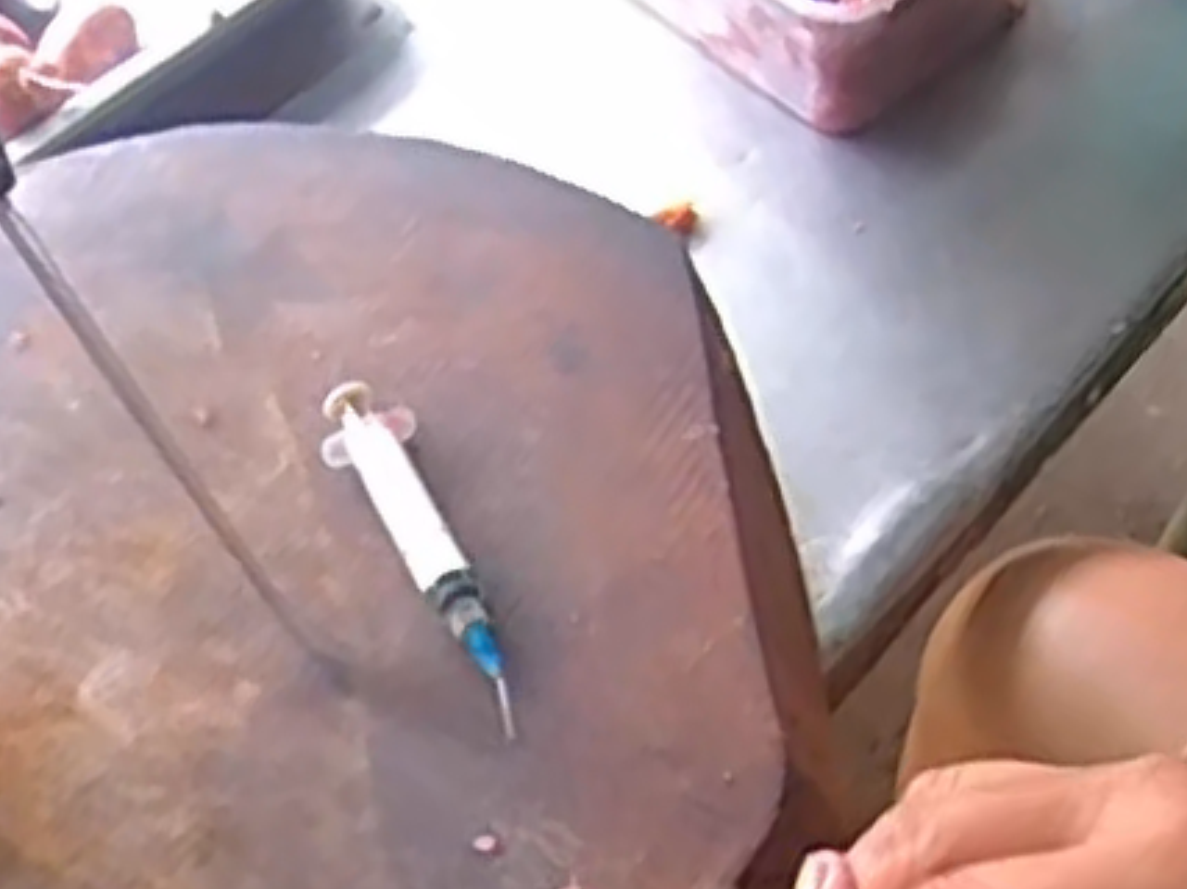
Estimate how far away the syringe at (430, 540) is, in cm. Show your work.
Edge pixels: (322, 405), (511, 694)
Physical span ≈ 9.1 cm
Span in pixels = √((511 − 322)² + (694 − 405)²) = 345 px
Focal length ≈ 1650 px
Depth = focal length × physical span / span in pixels = 1650 × 9.1 / 345 = 43.5 cm
